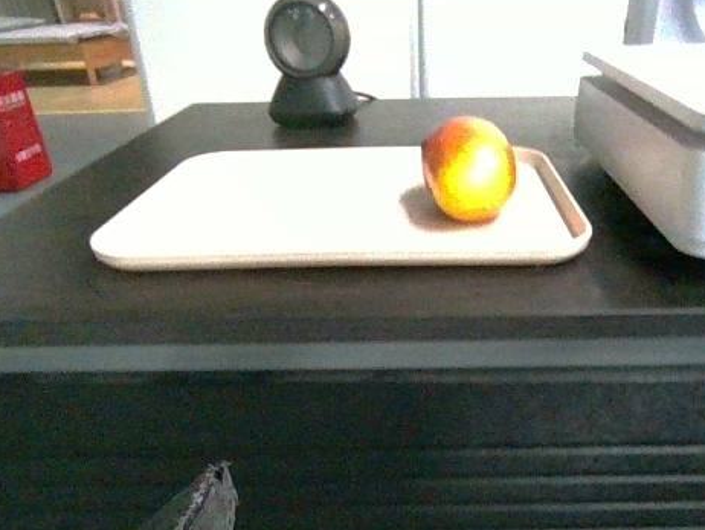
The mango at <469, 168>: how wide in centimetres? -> 6.1 centimetres
